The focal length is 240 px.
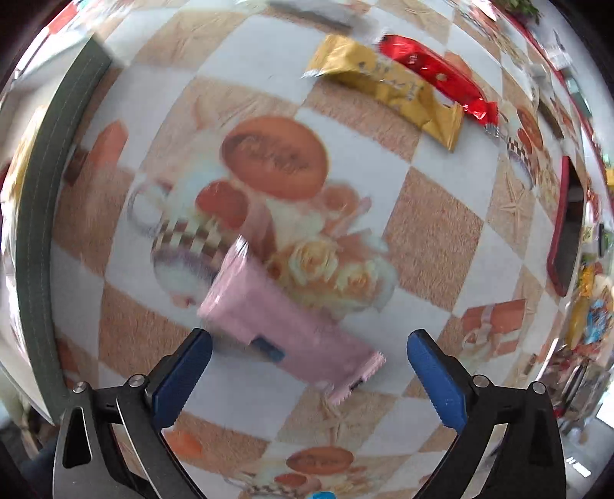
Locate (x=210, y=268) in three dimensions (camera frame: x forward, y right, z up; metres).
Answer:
(0.111, -0.050, -0.004)

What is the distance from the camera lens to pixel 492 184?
12.7 centimetres

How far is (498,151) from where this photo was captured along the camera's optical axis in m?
0.125

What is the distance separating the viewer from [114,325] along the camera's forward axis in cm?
10.6

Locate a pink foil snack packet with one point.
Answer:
(284, 323)

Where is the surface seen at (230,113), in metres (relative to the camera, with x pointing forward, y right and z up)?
(0.102, -0.041, 0.078)

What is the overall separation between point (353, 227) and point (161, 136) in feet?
0.384

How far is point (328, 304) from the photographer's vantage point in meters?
0.121

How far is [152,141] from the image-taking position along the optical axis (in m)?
0.097

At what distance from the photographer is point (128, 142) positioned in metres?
0.095

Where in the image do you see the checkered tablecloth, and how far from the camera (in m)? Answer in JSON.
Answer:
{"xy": [434, 230], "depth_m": 0.124}

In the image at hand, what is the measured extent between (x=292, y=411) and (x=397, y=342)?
77mm

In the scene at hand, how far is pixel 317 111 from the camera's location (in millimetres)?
108

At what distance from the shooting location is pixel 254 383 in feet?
0.399

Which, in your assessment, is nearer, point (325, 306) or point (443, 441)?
point (325, 306)

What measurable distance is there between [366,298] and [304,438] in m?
0.109

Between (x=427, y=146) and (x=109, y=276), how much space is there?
0.205 m

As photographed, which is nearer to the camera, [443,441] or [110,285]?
[110,285]

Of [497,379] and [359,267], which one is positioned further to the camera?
[497,379]
